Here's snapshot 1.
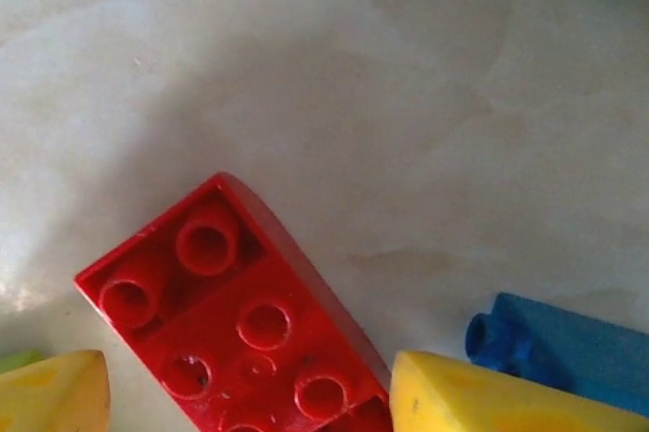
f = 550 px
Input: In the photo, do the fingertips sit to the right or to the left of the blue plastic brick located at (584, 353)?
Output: left
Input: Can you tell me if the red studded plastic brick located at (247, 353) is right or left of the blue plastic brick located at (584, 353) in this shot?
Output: left
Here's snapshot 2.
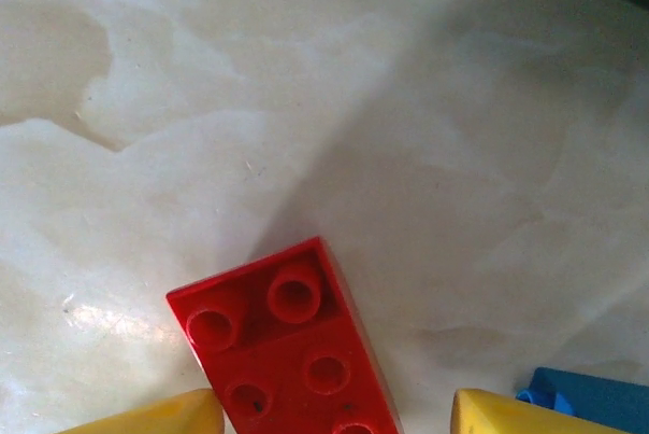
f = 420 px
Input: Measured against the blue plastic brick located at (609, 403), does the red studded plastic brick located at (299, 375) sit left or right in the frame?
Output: left
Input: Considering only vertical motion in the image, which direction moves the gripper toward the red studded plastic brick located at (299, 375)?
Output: up
